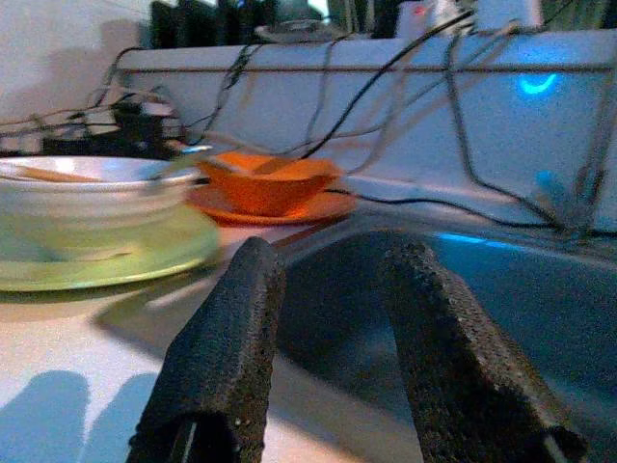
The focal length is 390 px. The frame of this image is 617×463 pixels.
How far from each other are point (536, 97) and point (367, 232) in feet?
0.86

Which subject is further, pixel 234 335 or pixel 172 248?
pixel 172 248

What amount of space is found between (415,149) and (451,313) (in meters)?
0.52

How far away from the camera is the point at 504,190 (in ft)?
1.64

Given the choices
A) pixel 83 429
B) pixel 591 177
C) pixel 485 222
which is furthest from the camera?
pixel 485 222

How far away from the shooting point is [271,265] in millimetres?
93

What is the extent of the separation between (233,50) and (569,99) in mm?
515

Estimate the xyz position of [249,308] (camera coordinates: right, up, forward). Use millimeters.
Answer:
(-11, -15, 73)

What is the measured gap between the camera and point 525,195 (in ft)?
1.61

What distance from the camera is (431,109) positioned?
20.94 inches

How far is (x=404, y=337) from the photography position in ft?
0.29

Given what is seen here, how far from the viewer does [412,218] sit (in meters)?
0.51

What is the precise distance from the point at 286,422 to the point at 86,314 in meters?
0.14

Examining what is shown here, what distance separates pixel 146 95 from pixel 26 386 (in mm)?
757

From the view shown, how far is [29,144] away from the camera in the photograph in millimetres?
729

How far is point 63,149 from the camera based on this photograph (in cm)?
54.0

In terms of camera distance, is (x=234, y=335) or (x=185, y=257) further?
(x=185, y=257)

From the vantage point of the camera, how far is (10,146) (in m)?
0.70

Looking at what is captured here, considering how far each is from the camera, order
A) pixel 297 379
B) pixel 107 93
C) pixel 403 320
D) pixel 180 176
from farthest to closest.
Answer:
pixel 107 93 → pixel 180 176 → pixel 297 379 → pixel 403 320

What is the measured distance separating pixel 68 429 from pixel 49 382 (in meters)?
0.03

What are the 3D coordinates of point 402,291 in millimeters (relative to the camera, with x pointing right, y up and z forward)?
(22, -15, 90)

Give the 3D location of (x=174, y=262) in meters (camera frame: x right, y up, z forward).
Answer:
(-0.094, -0.026, 0.270)

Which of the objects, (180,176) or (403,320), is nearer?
(403,320)
